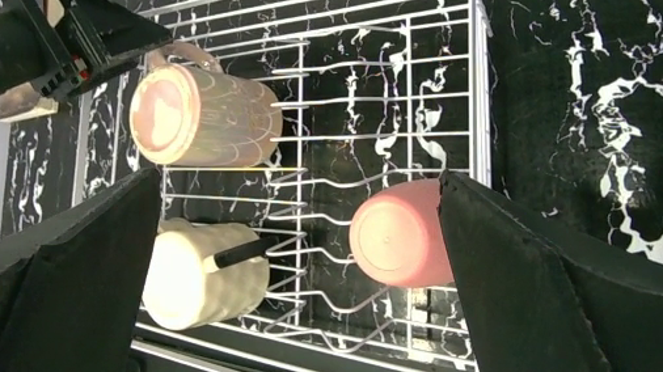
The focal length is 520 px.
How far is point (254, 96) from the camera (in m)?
0.460
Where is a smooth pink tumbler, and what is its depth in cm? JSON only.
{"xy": [396, 241], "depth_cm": 30.3}
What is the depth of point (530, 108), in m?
0.397
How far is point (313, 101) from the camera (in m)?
0.503
